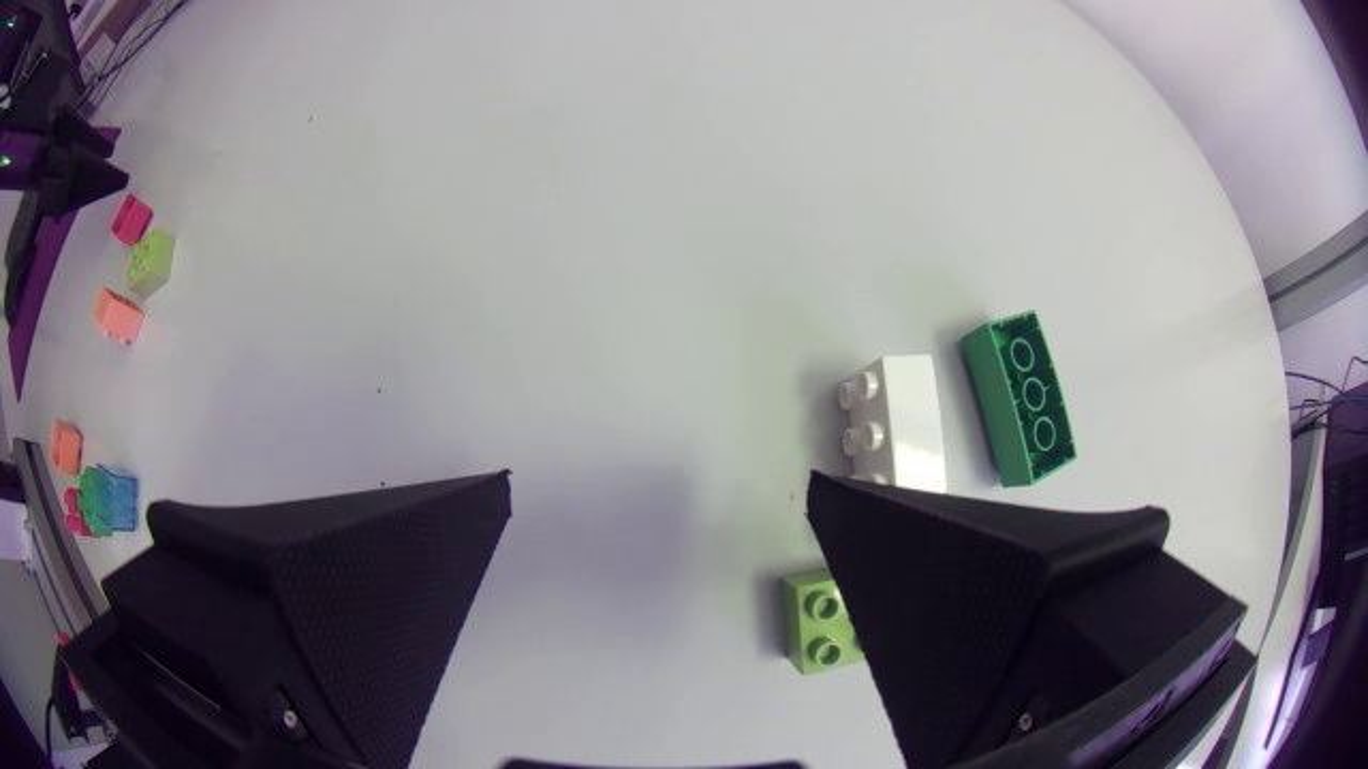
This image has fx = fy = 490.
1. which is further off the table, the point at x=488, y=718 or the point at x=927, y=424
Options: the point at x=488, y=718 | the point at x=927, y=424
the point at x=927, y=424
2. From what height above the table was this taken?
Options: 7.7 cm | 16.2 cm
16.2 cm
